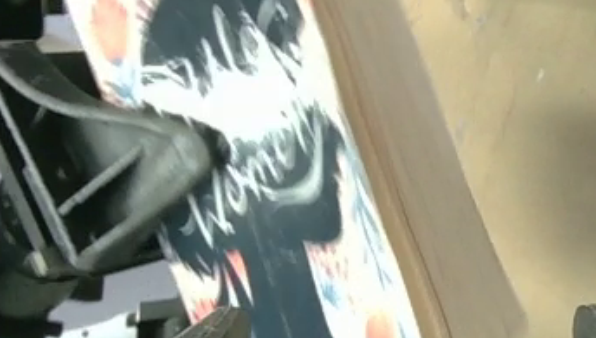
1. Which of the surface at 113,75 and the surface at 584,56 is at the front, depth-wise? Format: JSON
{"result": "surface at 113,75"}
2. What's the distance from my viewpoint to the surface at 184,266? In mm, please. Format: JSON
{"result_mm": 294}
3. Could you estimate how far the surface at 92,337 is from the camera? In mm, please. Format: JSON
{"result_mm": 575}
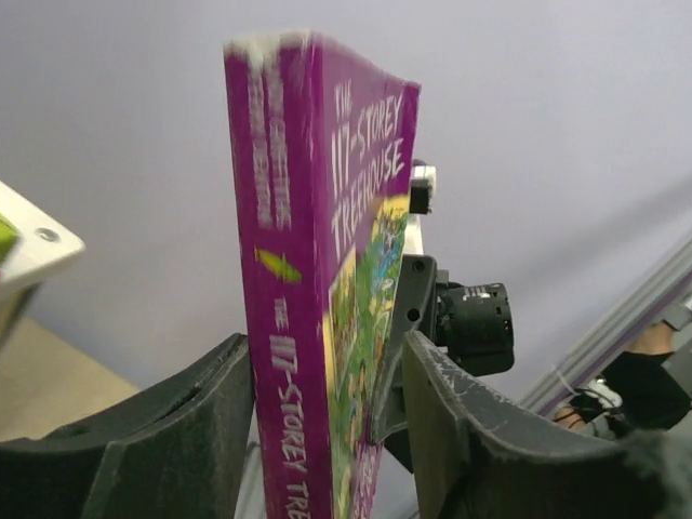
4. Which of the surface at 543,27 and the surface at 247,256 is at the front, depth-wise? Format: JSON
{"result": "surface at 247,256"}
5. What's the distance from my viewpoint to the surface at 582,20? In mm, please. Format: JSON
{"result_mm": 572}
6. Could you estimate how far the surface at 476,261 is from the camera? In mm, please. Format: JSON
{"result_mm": 663}
